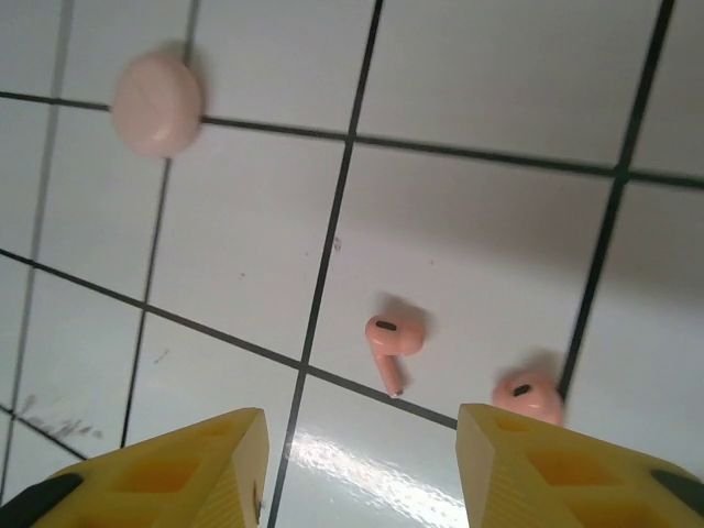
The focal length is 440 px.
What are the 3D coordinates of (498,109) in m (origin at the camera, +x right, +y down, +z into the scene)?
(0.053, -0.058, 0.156)

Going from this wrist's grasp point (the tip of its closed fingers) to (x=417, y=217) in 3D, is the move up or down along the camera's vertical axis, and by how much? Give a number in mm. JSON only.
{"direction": "up", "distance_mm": 54}

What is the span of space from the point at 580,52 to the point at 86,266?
26.2 centimetres

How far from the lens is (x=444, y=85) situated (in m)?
0.16

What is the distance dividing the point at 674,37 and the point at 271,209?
0.16m

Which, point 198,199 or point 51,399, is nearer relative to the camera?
point 198,199

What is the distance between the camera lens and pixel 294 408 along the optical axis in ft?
0.63

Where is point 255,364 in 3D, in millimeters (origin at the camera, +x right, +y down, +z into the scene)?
(-44, 44, 200)

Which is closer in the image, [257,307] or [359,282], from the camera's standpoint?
[359,282]

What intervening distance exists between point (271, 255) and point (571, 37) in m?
0.14

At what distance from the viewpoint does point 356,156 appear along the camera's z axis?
0.587 ft

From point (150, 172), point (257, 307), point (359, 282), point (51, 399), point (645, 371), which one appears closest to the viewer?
point (645, 371)

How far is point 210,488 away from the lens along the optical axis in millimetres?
61

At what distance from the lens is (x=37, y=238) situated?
266mm

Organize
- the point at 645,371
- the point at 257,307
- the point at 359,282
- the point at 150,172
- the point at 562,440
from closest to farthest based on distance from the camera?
the point at 562,440
the point at 645,371
the point at 359,282
the point at 257,307
the point at 150,172

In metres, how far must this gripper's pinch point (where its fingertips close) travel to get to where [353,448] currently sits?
0.10

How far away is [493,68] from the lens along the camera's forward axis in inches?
6.17

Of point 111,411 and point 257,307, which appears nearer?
point 257,307

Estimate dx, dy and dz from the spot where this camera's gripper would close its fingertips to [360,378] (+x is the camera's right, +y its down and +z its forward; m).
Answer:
(0.001, 0.011, 0.086)

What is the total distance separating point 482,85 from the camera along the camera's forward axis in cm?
15.8

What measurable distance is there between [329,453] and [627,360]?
0.393 ft

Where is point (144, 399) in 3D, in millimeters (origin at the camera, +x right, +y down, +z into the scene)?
(-110, 70, 230)

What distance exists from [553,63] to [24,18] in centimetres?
31.1

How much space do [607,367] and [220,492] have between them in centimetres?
13.1

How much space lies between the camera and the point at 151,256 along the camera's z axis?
227 mm

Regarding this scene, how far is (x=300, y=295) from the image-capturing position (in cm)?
19.0

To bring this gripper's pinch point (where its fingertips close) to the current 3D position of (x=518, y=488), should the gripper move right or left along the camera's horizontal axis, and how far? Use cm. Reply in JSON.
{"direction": "right", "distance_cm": 2.1}
